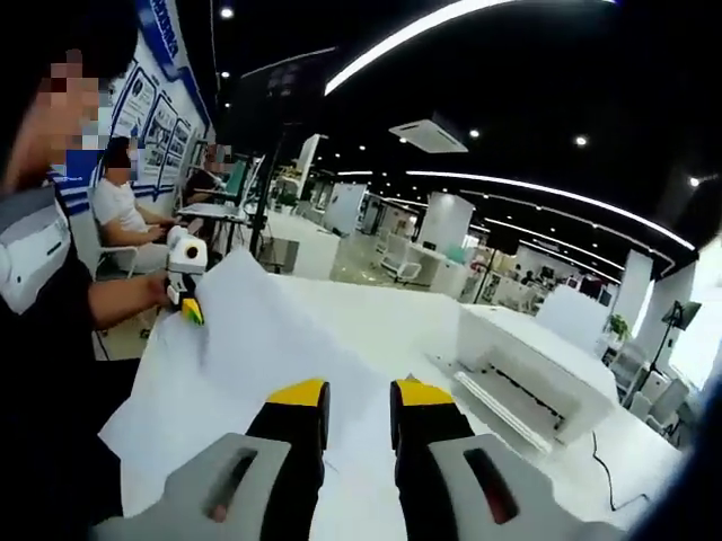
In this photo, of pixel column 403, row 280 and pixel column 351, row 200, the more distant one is pixel column 403, row 280.
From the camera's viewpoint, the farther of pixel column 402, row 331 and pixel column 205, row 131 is pixel column 205, row 131.
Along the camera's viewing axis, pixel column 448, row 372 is 0.5 meters out.
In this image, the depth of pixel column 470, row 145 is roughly 2.9 meters.
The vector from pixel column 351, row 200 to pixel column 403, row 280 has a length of 1.5 meters.
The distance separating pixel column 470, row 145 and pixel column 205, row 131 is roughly 5.5 meters.
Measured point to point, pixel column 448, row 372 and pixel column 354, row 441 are 0.3 meters apart.
